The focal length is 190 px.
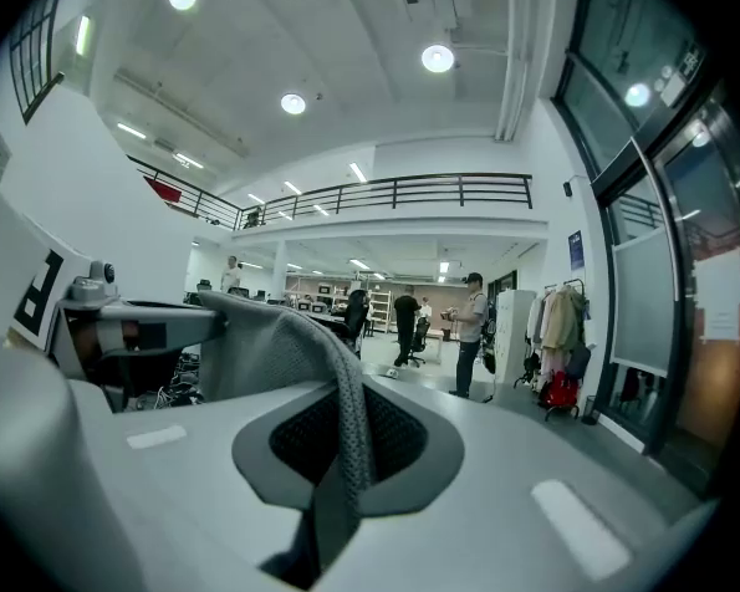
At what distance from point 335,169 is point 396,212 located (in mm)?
3918

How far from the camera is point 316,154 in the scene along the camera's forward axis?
13.007ft

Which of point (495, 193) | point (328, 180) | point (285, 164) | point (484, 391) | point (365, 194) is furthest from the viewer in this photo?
point (328, 180)

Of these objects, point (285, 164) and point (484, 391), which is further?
point (285, 164)

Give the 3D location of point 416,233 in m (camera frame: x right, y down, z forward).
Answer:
(0.766, -1.029, 2.954)

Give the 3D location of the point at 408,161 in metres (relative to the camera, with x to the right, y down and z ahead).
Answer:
(0.828, -2.755, 3.288)

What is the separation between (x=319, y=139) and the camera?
377.3 cm

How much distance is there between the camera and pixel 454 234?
108.57 inches

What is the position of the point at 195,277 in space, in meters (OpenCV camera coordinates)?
(-5.462, -0.492, 4.522)

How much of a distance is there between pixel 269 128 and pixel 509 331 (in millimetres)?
7545

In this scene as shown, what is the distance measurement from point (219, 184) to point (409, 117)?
7.542 m

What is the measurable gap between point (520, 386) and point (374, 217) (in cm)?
365.9

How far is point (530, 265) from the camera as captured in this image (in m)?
2.906

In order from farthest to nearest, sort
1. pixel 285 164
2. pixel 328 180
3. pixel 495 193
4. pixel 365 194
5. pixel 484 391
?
pixel 328 180
pixel 285 164
pixel 365 194
pixel 495 193
pixel 484 391

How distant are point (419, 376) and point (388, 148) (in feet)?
15.235

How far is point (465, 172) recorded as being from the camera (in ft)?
9.369

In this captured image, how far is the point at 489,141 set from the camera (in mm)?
2716

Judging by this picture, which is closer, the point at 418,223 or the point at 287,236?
the point at 418,223

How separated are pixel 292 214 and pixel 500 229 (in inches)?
173.91

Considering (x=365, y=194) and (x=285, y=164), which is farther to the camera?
(x=285, y=164)

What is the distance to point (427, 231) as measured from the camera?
2890 mm

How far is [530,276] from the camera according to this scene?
9.535ft

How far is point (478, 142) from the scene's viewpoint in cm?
279.8
